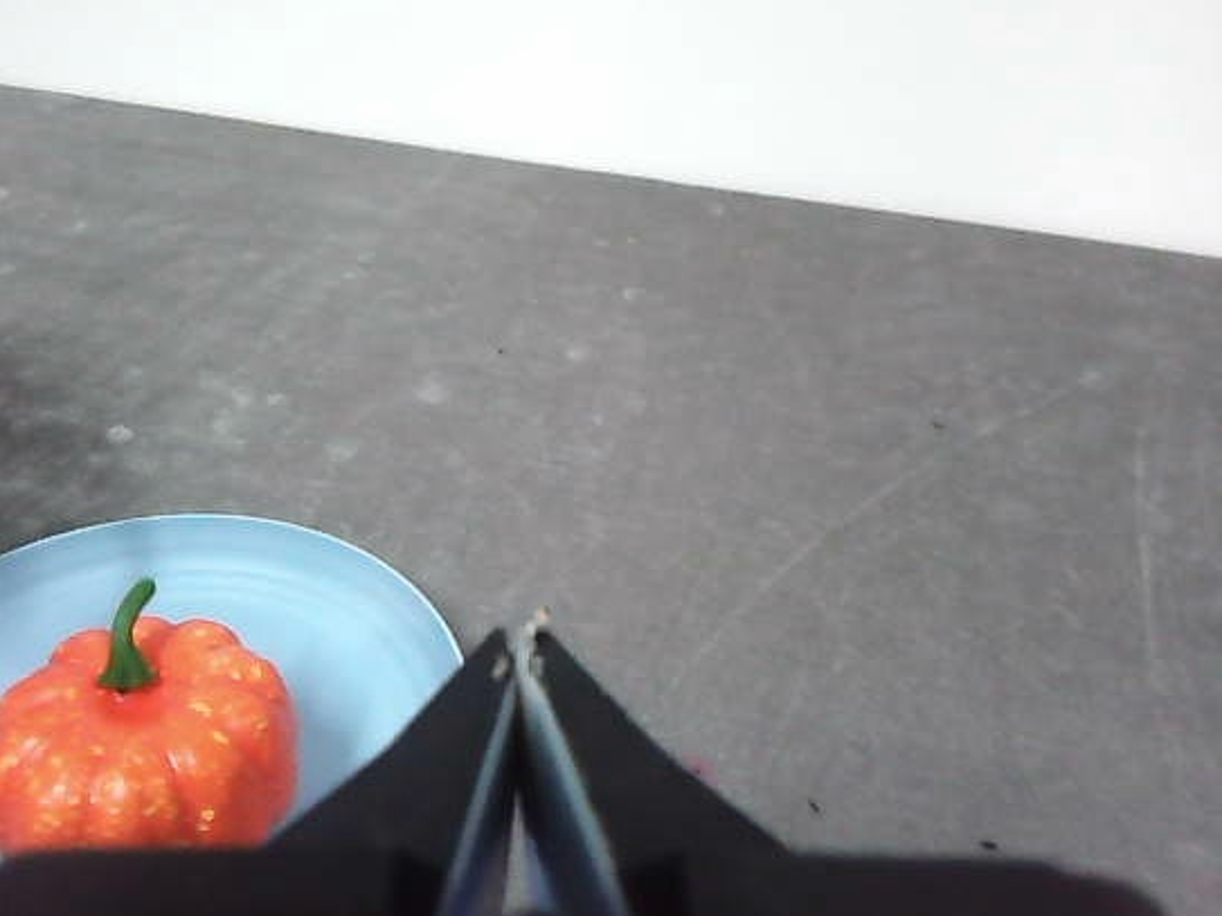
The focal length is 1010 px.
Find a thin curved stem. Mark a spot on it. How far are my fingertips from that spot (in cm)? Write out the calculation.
Where the fingertips would meet: at (519, 654), depth: about 13.4 cm
Thin curved stem: at (127, 633), depth: about 27.1 cm
Forward = object depth - fingertip depth = 27.1 - 13.4 = 13.7 cm
Right of the fingertips: about -10.5 cm
Down from the fingertips: about 2.1 cm
Total distance = sqrt(forward^2 + right^2 + down^2) = sqrt(13.7^2 + (-10.5)^2 + 2.1^2) = 17.4 cm
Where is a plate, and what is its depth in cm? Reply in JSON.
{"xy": [347, 622], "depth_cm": 36.4}
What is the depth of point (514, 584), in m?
0.40
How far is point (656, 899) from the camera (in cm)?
6.4
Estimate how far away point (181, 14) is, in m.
0.79
